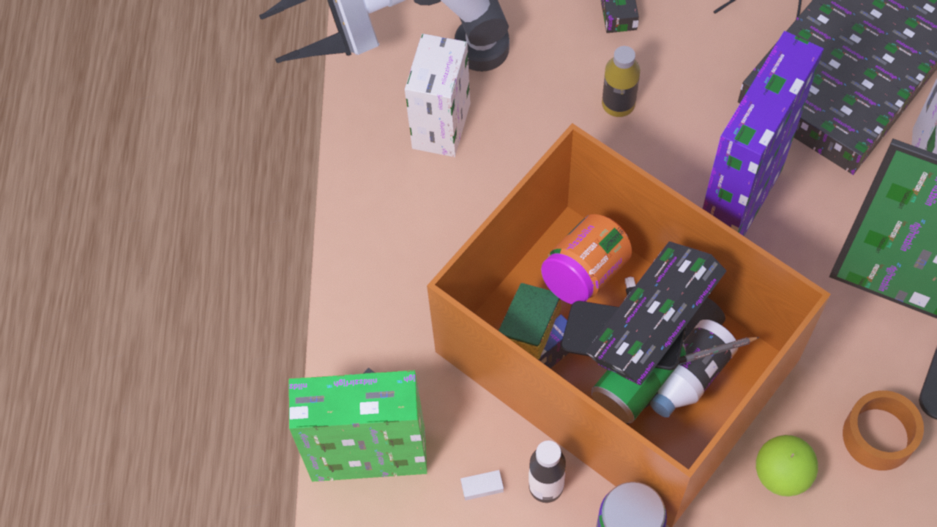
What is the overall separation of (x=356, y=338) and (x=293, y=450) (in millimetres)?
790

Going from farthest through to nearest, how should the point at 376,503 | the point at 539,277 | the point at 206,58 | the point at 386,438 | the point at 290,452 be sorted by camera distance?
the point at 206,58 → the point at 290,452 → the point at 539,277 → the point at 376,503 → the point at 386,438

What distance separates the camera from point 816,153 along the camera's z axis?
2122 mm

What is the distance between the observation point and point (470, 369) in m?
1.952

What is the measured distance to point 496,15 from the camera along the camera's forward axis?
6.886ft

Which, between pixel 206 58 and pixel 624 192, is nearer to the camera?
pixel 624 192

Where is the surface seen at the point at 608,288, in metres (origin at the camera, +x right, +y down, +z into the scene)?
(0.197, 0.036, 2.034)

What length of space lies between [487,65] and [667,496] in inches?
28.99

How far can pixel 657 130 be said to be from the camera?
214.6 cm

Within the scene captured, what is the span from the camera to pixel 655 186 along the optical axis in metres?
1.863

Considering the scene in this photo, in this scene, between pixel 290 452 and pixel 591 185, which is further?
pixel 290 452

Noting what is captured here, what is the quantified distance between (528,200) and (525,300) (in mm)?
133

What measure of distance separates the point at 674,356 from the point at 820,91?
21.08 inches

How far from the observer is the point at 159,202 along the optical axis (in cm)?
298.5

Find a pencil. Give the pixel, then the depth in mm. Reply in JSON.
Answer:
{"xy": [716, 350], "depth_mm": 1851}

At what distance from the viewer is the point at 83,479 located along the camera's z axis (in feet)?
8.960

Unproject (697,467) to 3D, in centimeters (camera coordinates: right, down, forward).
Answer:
(26.9, 23.9, 169.3)

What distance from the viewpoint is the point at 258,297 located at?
2.884m

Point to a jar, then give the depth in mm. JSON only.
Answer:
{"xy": [586, 258], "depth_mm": 1865}
